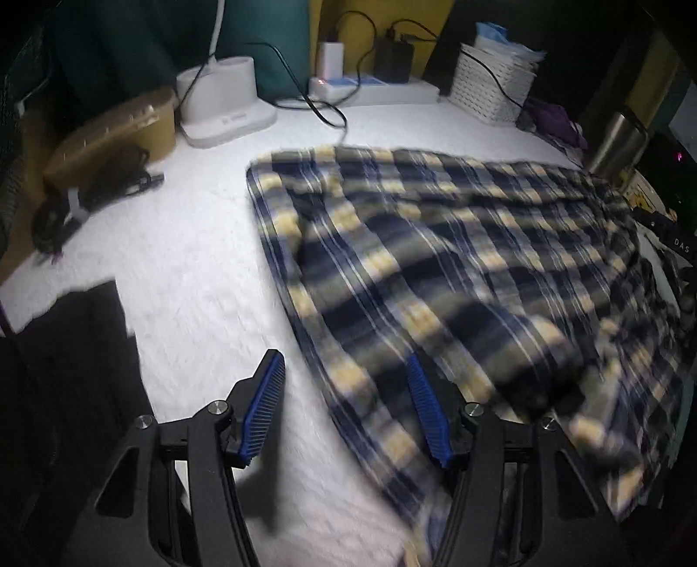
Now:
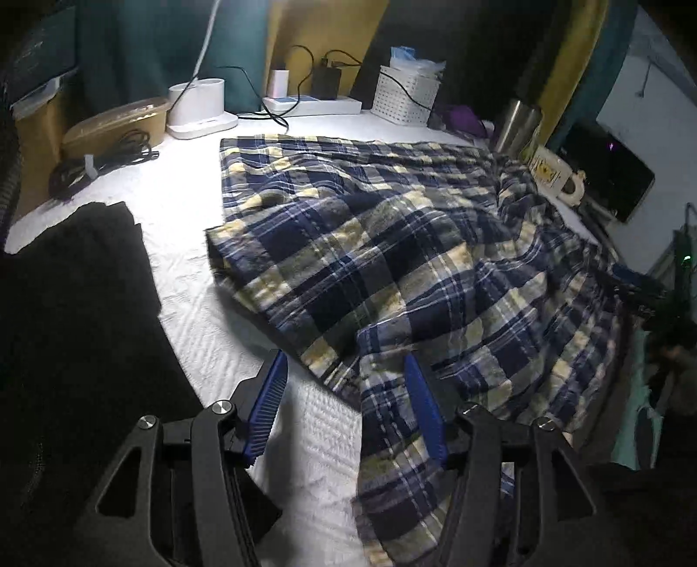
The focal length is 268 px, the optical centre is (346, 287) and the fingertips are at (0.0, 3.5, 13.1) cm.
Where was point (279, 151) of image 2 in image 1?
[340, 186]
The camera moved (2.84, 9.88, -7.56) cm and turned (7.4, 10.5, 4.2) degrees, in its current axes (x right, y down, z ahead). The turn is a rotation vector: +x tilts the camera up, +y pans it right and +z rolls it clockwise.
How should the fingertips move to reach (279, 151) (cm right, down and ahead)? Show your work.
Match in image 1: (340, 186)
Lens distortion: too large to triangulate
Depth ≈ 25.0 cm
Right of the camera ≈ -7.0 cm
Down from the camera ≈ -14.3 cm
From the fingertips = (right, down, depth) − fingertips = (-7.0, -14.3, 25.0) − (0.0, 3.5, 13.1) = (-7.0, -17.8, 11.9) cm
Would the fingertips close on that exact spot? no
